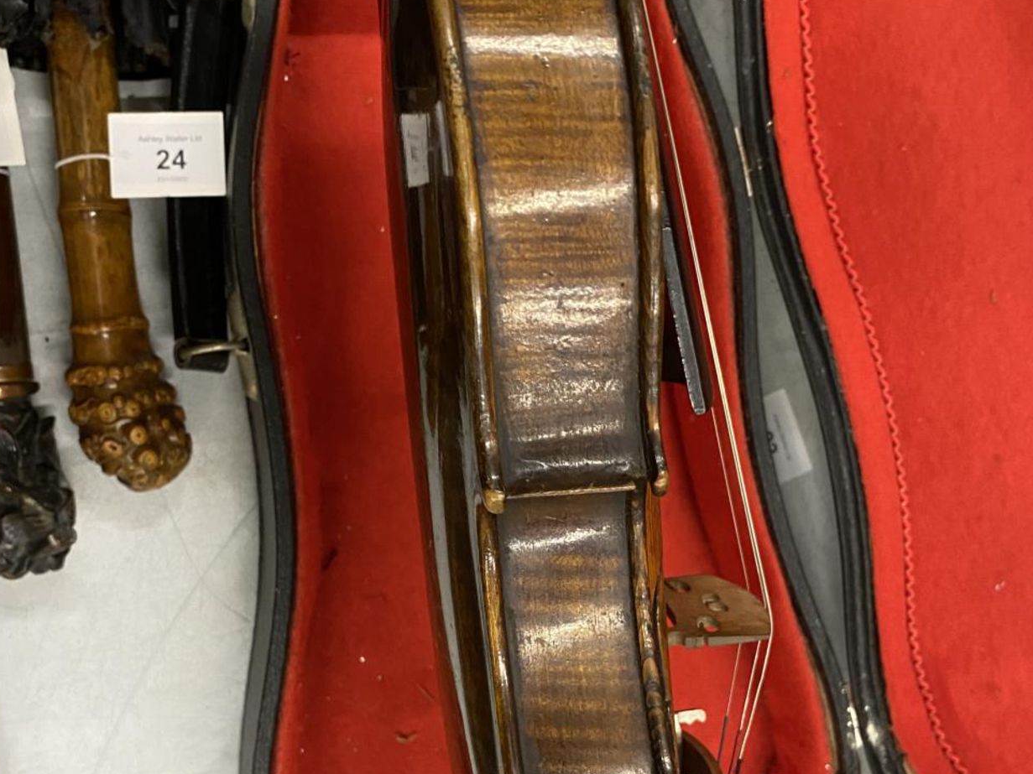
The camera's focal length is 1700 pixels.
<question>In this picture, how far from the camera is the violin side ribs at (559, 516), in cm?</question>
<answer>39.2</answer>
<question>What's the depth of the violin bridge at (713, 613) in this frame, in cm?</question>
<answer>45.3</answer>
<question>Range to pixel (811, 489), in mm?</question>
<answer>624</answer>
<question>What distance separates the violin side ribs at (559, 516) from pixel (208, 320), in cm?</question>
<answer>19.6</answer>
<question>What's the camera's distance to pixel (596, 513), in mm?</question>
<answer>394</answer>
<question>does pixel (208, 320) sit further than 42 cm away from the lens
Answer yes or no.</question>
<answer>yes</answer>
